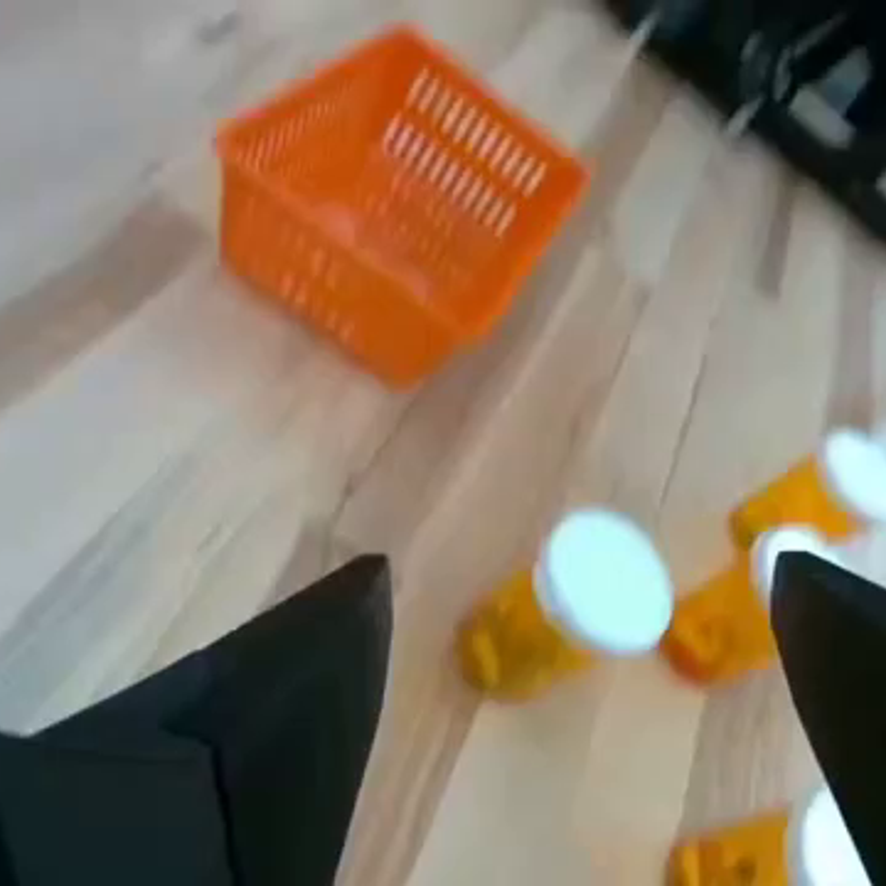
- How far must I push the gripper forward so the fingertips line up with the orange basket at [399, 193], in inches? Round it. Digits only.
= 12
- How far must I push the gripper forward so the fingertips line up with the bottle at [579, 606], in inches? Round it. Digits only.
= 4
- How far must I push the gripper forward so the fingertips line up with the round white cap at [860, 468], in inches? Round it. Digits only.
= 9
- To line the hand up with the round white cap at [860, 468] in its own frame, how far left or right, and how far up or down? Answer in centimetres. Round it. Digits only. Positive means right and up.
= (+14, -7)
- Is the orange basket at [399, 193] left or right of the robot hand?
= left
